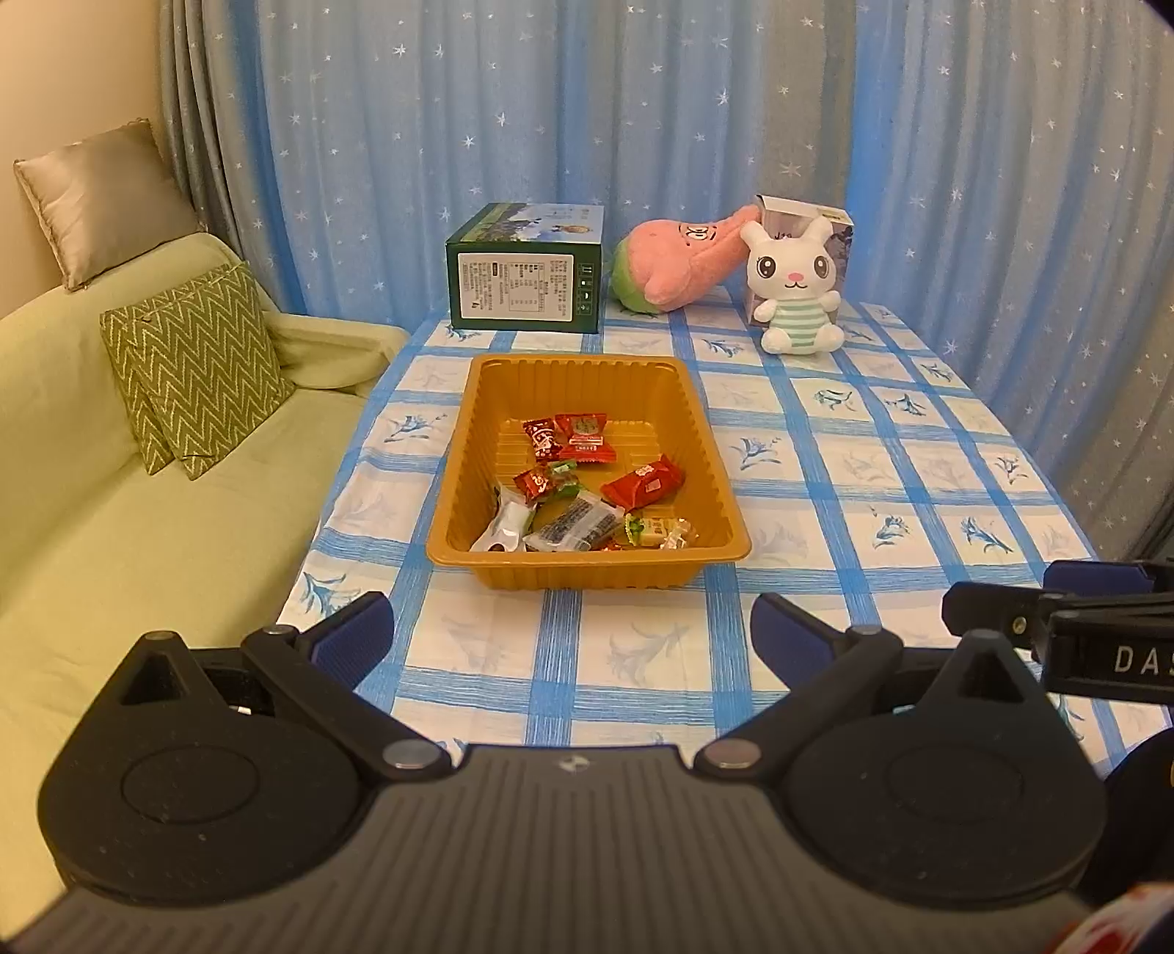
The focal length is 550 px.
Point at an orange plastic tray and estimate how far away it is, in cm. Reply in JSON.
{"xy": [580, 368], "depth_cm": 54.8}
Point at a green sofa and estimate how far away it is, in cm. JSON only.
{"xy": [111, 478], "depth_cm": 92.2}
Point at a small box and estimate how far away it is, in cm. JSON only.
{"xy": [808, 217], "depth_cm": 65.7}
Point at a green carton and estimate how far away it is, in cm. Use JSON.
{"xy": [525, 268], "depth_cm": 68.0}
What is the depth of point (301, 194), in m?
1.13
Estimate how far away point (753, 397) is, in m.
0.62
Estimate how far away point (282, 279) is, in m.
1.29
